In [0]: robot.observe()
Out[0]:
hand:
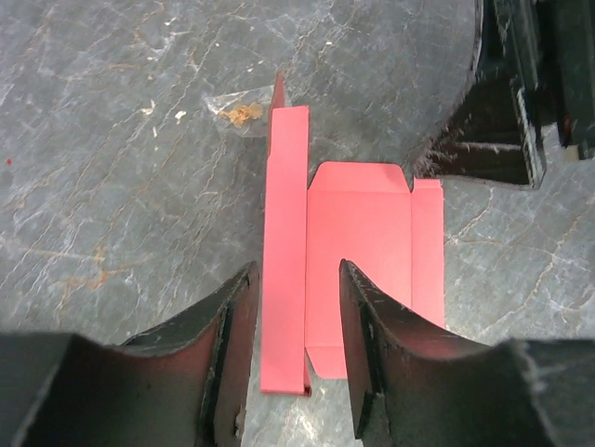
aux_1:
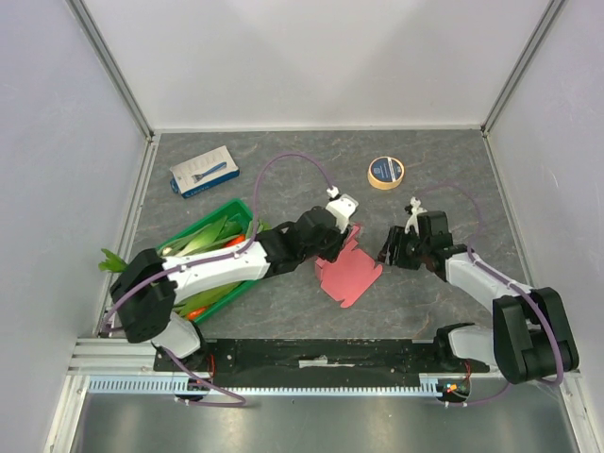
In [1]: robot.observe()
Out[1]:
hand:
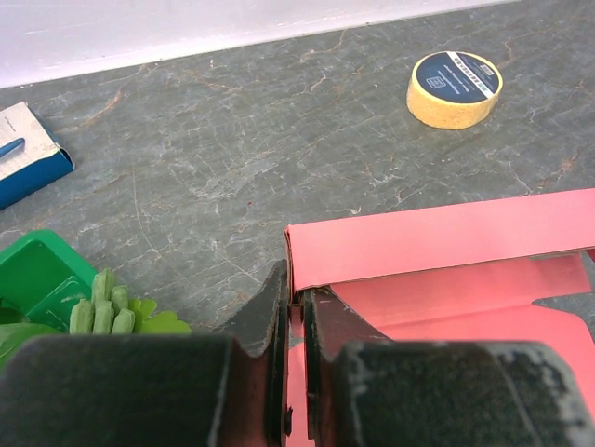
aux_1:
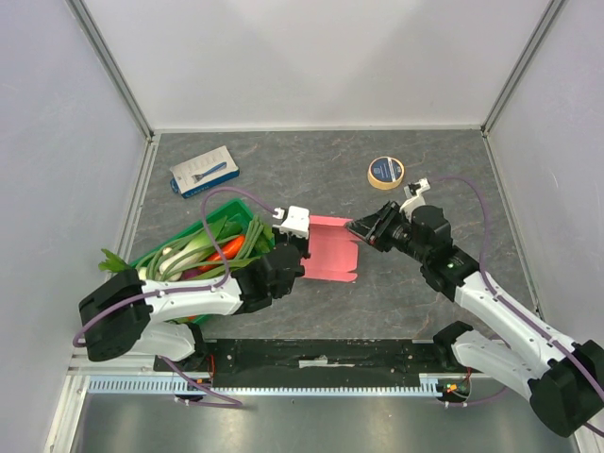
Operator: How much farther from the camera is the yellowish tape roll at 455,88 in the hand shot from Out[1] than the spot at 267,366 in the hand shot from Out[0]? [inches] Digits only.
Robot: 9.0
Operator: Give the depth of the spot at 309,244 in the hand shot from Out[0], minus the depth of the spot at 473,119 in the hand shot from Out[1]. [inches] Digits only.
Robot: -5.9
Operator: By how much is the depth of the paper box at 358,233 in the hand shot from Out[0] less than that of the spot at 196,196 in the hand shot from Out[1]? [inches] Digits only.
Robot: 4.5
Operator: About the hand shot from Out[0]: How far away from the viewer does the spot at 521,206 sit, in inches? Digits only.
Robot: 11.2
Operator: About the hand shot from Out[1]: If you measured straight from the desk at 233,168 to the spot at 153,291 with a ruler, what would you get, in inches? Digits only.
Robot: 6.3
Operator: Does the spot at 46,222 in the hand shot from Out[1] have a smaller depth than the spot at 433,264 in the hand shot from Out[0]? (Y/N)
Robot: N
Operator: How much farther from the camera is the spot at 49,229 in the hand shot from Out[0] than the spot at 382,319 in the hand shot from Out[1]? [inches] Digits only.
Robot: 3.5
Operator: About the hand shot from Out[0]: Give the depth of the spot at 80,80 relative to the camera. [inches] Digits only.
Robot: 10.9
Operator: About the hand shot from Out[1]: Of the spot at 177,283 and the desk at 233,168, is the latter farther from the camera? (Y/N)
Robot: Y
